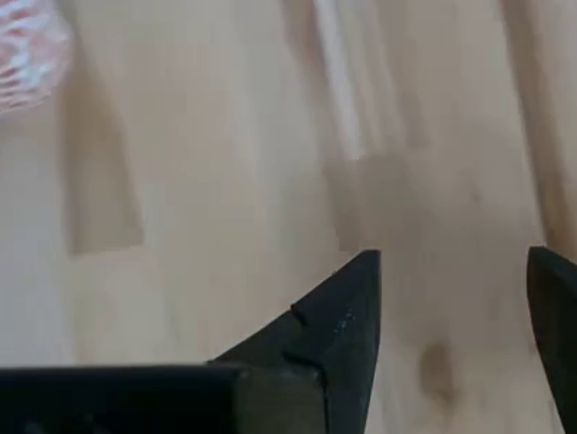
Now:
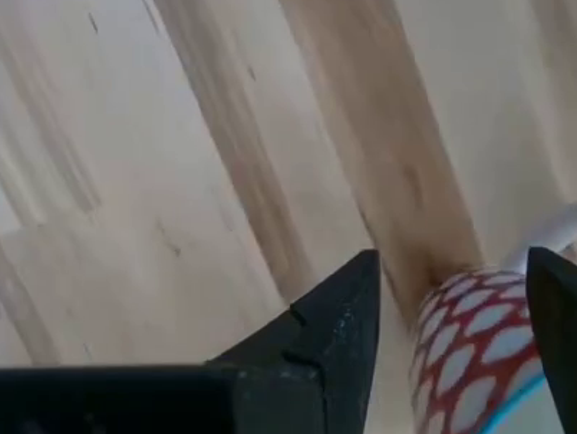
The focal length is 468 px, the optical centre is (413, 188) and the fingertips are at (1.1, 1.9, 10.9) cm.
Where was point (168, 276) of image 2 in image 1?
[465, 221]
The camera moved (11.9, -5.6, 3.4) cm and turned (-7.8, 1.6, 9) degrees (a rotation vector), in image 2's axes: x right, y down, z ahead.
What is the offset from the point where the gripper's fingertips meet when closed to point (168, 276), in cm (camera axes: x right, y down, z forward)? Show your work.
Match in image 1: (465, 221)
Lens distortion: small
With the camera's turn undone = (465, 221) rotated by (7.8, -1.6, -9) degrees = (451, 150)
Disparity in x = 451 - 168 = 283 px
Pixels from centre = 451 - 413 = 38 px
Depth = (focal length * move right - pixels from centre * move ahead) / disparity = (468 * 11.9 - 38 * 3.4) / 283 = (5569.2 - 129.2) / 283 = 5440 / 283 = 19.2 cm
Right of the camera = (x - centre x) * depth / focal length = (168 - 413) * 19.2 / 468 = -10.1 cm
Down from the camera = (y - centre y) * depth / focal length = (276 - 188) * 19.2 / 468 = 3.6 cm
From the fingertips = (right, down, depth) - fingertips = (-10.1, 3.6, 19.2) - (1.1, 1.9, 10.9) = (-11.2, 1.7, 8.3) cm
Between the fingers? no
